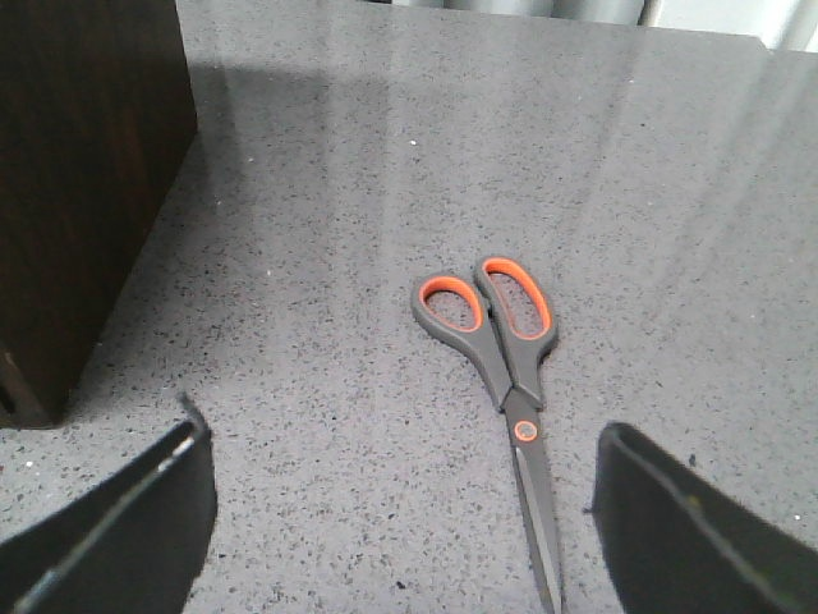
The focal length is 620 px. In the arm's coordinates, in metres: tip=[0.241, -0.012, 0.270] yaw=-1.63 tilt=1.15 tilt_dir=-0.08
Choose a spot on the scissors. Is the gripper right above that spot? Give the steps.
Scissors: at (506, 354)
Spot straight below the gripper: below the picture
Error right in the picture ≈ 0.054 m
Error up in the picture ≈ 0.149 m
Picture right, in the arm's axes = (cos(yaw), sin(yaw)) = (cos(-1.63), sin(-1.63)) = (-0.059, -0.998)
Picture up, in the arm's axes = (-sin(yaw), cos(yaw)) = (0.998, -0.059)
Move = error right × picture right + error up × picture up = 0.054 × (-0.059, -0.998) + 0.149 × (0.998, -0.059) = (0.146, -0.063) m
Target = tip + move = (0.241, -0.012) + (0.146, -0.063) = (0.387, -0.075) m
Distance to move = √(0.146² + (-0.063)²) = 0.159 m
Lined up (within 0.02 m)? 0.159 ≥ 0.02, so no
